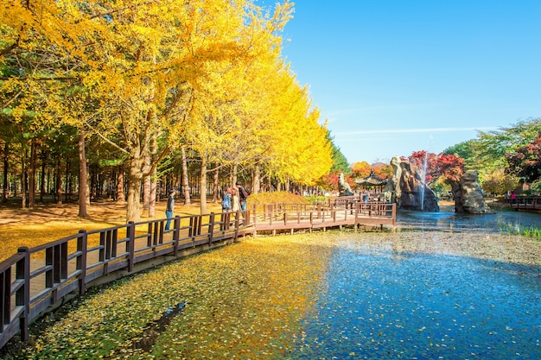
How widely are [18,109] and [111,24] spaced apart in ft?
11.5

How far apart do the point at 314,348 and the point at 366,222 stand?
1661 cm

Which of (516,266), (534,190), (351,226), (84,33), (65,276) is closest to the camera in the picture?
(65,276)

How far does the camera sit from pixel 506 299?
798cm

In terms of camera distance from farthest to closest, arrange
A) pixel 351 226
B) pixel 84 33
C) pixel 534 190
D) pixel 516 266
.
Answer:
pixel 534 190, pixel 351 226, pixel 516 266, pixel 84 33

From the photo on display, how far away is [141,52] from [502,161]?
45056 mm

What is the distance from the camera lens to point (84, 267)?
7.24m

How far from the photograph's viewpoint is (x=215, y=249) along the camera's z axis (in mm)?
13344

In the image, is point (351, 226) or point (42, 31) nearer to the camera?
point (42, 31)

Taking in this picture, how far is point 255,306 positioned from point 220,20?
815 cm

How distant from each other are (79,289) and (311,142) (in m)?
20.5

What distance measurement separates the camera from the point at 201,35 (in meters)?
11.5

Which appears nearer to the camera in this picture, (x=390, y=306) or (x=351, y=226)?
(x=390, y=306)

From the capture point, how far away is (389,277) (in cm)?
970

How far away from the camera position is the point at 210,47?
10.2 meters

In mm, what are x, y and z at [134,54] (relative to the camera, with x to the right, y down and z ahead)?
(-4758, -4381, 13836)

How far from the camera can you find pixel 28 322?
5445mm

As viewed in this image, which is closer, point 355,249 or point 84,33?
point 84,33

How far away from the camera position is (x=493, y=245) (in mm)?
15469

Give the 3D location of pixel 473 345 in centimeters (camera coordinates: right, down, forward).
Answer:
(286, 234, 558)

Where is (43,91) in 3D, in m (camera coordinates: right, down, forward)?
(-7.11, -2.76, 12.40)

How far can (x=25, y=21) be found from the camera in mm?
6383

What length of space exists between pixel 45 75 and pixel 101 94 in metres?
1.58
